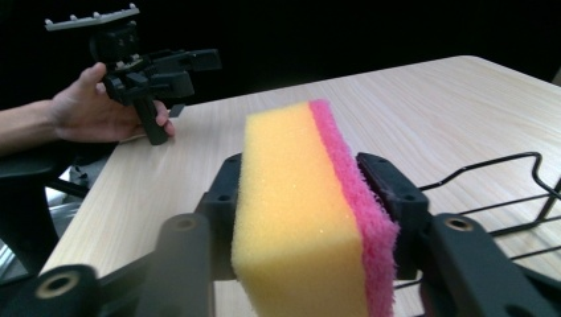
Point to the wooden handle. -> I don't see a wooden handle.
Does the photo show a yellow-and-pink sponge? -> Yes
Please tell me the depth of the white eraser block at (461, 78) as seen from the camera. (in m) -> I don't see a white eraser block.
